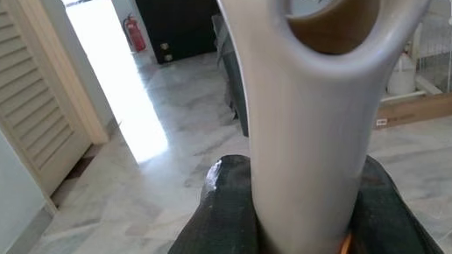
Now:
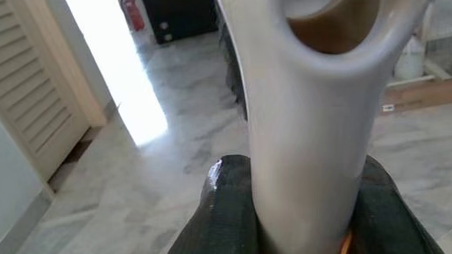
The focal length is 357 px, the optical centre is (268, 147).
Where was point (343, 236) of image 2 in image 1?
on the gripper
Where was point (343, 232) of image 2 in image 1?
on the gripper
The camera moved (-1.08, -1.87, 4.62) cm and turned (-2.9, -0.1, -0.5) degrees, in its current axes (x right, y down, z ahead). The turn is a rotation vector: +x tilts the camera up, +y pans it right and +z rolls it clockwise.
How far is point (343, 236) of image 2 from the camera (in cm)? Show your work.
In image 1: it moves with the camera, so can't triangulate
Estimated depth ~ 7.0 cm
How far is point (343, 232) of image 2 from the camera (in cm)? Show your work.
In image 1: it moves with the camera, so can't triangulate
Estimated depth ~ 6.9 cm
